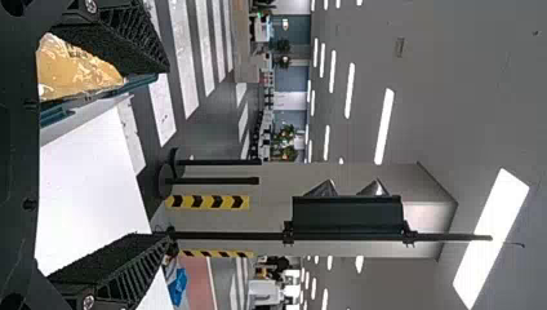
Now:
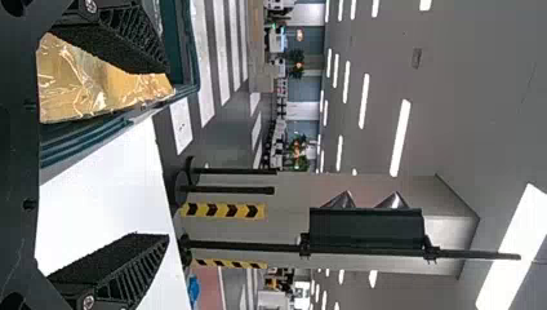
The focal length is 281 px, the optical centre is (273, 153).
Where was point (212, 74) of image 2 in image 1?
[195, 64]
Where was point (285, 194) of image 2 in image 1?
[270, 184]
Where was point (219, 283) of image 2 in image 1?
[208, 274]
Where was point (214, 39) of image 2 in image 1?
[197, 28]
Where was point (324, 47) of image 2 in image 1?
[310, 36]
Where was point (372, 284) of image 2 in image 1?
[358, 270]
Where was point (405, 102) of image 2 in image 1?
[389, 92]
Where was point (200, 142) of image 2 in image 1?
[184, 134]
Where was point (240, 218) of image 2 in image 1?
[226, 209]
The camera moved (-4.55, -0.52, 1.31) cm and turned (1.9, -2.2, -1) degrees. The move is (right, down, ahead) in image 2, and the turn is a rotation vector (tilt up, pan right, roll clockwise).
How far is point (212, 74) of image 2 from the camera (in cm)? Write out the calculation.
Same point in image 1: (195, 64)
Lens distortion: small
Without the rotation = (195, 64) rotated by (-1.9, 2.2, 1) degrees = (209, 74)
Disparity in x = 209 − 212 = -3 px, too small to triangulate
Depth by eye ≈ 355.7 cm
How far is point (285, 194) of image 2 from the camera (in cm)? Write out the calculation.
Same point in image 1: (270, 184)
Lens distortion: small
Without the rotation = (270, 184) rotated by (-1.9, 2.2, 1) degrees = (280, 194)
Disparity in x = 280 − 285 = -5 px, too small to triangulate
Depth by eye ≈ 284.7 cm
